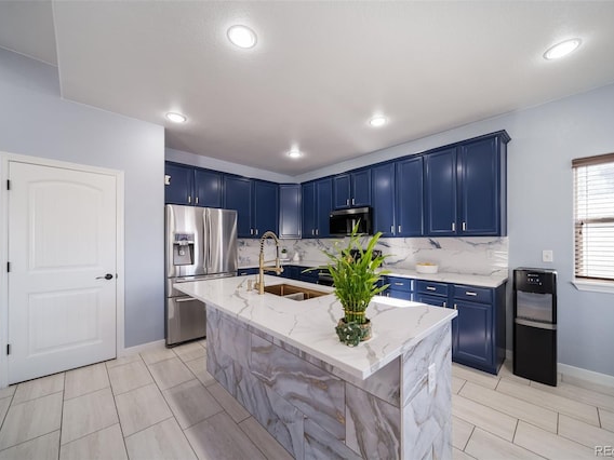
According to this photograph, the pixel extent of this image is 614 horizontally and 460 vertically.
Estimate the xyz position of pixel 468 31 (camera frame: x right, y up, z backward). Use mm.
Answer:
(1055, 1286, -1617)

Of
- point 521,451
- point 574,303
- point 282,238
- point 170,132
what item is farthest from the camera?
point 282,238

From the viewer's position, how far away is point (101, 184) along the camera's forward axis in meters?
2.86

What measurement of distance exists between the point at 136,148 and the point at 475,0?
11.0ft

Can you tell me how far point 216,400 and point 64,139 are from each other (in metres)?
2.89

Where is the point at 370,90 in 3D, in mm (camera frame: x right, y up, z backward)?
(582, 1264, -2298)

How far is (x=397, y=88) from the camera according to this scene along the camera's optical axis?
2259 millimetres

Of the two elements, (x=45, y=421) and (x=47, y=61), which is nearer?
(x=45, y=421)

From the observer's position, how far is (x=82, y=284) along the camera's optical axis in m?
2.77

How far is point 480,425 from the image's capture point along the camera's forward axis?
1.77 m

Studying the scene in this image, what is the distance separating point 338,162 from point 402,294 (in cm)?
265

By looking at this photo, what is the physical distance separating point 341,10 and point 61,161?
293 cm

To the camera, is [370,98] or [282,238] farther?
[282,238]

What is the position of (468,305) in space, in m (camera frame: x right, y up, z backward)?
(1.66, -0.77, -2.55)

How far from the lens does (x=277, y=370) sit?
5.53 ft

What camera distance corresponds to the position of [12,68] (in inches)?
97.6

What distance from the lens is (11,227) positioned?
2.46 metres

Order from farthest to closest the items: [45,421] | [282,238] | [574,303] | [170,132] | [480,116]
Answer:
[282,238] → [170,132] → [480,116] → [574,303] → [45,421]

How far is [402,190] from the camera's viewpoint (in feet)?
11.3

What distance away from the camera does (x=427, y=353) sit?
1298mm

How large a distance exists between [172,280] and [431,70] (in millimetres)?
3483

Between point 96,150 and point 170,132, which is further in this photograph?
point 170,132

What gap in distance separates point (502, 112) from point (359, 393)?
3.19 meters
